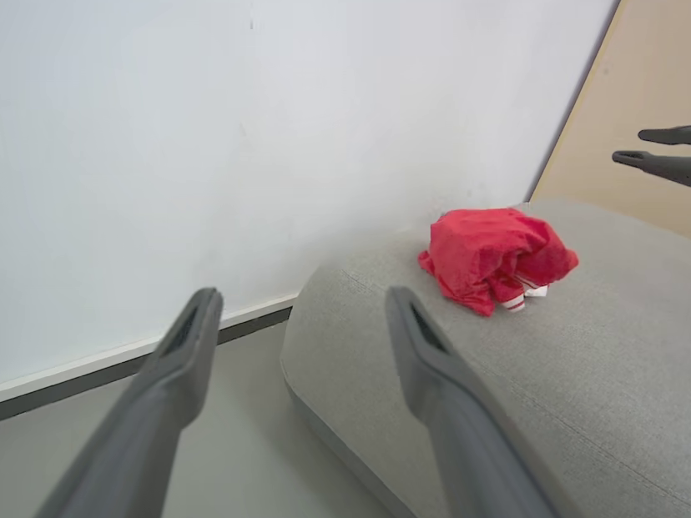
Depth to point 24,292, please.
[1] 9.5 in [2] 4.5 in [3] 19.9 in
3
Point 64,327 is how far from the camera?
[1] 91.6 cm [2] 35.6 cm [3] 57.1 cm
3
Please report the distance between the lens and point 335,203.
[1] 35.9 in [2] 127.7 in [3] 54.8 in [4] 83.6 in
1
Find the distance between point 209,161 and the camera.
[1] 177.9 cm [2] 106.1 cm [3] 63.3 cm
3
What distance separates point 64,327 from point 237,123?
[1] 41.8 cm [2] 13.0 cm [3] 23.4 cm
1
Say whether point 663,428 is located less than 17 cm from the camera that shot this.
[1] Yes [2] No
2
